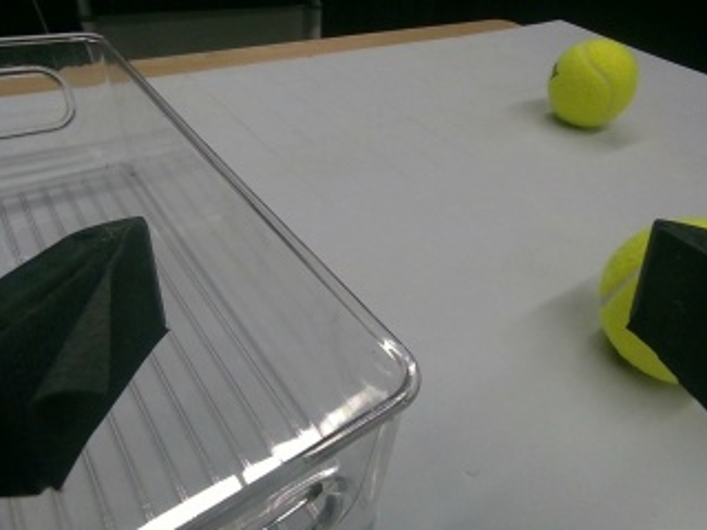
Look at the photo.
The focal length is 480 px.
Let me know whether the point at column 67, row 250 is farther from the camera than 20 cm. no
Let me know whether the point at column 142, row 414 is farther from the camera than 7.1 cm. yes
Let me know whether the point at column 502, row 449 is farther from the camera than 9 cm. yes
Let me know whether the point at column 396, row 486 is farther from the camera than 12 cm. yes
Let me know whether the point at column 350, row 219 is farther from the camera than 60 cm. no
Let me know whether the point at column 350, row 263 is farther from the camera than 14 cm. yes
Compute the depth of the point at column 434, row 257 in camera coordinates. Reply in plain English. Approximately 24.9 cm.
What's the straight distance from the point at column 350, row 219 over to the point at column 502, row 449? Reply in plain English. Roughly 14.7 cm.
